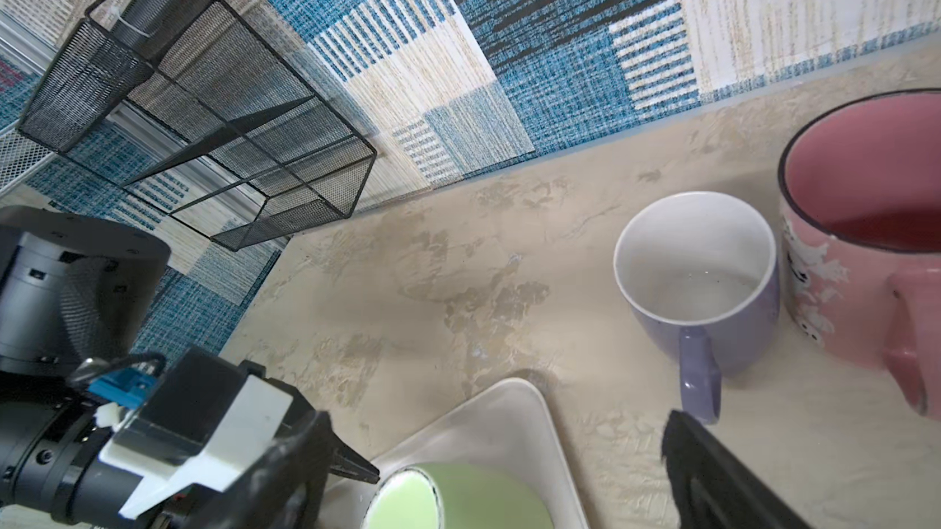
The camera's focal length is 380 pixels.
Query: Tell me the horizontal and vertical moves to align the end effector with the light green mug.
Result: Left: 24 mm; down: 117 mm.
Query: From fingertips to the tray at column 499, row 430, what's the distance?
Result: 238 mm.
Query: How far forward, along the gripper's axis, is the light green mug from the tips of the jaws?
Result: 45 mm.
